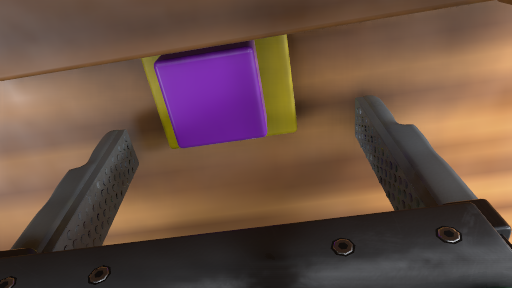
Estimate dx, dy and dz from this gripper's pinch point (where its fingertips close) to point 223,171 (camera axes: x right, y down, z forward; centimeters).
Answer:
(-1.0, 2.0, 1.9)

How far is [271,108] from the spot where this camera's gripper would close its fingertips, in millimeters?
20

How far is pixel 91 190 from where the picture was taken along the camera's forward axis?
12.5 cm

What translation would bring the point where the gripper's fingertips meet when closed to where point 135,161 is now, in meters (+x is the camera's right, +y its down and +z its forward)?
(-0.050, 0.014, 0.001)

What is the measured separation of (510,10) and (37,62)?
0.180 metres

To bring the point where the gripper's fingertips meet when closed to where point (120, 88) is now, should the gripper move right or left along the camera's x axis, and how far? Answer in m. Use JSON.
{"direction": "left", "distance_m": 0.056}

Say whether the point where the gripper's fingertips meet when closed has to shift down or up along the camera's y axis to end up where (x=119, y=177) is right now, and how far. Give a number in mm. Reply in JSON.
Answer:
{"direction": "down", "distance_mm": 20}

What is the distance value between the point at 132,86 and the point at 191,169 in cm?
5.1

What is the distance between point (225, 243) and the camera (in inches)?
2.98

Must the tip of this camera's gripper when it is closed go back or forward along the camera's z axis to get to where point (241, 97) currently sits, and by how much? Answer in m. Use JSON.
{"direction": "back", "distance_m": 0.040}

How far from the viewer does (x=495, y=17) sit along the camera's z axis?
0.145 meters

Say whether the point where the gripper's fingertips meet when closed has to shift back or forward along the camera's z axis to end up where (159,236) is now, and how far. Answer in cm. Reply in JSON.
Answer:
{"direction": "forward", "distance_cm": 4.2}

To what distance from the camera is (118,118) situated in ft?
0.555

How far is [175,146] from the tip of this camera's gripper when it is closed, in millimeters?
31

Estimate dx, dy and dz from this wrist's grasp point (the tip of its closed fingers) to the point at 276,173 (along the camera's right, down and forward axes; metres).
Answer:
(0.017, 0.021, 0.020)

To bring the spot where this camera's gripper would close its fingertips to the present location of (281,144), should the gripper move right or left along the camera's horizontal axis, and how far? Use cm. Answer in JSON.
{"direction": "right", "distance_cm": 1.9}

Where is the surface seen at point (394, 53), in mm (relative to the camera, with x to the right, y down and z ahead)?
(60, -39, 153)

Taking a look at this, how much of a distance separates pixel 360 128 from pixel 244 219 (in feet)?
0.283

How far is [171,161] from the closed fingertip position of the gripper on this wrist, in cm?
4.3

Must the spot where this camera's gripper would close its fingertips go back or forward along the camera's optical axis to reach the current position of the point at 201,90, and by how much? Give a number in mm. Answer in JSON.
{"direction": "back", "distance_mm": 41}
